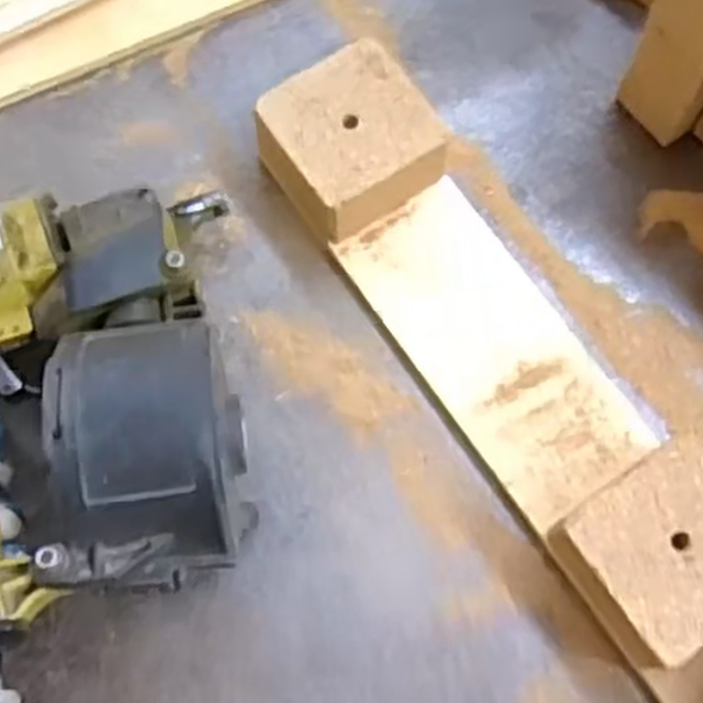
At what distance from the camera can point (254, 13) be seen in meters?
0.667

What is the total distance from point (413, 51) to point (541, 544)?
342 millimetres

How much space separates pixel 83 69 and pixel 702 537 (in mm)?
494

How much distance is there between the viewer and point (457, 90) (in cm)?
64.8

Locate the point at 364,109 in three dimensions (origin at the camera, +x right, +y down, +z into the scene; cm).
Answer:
(0.8, -14.6, 58.1)

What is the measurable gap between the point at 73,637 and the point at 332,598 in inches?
5.75

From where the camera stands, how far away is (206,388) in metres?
0.472

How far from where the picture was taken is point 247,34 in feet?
2.178

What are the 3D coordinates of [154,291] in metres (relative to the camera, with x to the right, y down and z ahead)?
(-0.110, -0.033, 0.545)

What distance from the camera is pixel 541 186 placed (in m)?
0.628

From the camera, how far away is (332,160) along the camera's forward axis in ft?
1.871

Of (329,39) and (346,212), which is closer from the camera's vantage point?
(346,212)

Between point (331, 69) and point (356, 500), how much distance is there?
26.0cm

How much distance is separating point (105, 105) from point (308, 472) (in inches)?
11.30

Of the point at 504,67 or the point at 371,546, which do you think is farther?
the point at 504,67

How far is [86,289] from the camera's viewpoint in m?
0.533

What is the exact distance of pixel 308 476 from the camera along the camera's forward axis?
0.573 meters

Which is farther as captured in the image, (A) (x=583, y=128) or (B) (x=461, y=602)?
(A) (x=583, y=128)

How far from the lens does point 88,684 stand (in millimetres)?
549

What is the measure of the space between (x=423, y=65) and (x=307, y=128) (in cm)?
12.6

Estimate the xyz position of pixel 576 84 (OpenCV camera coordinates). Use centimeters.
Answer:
(15.4, -18.2, 64.9)
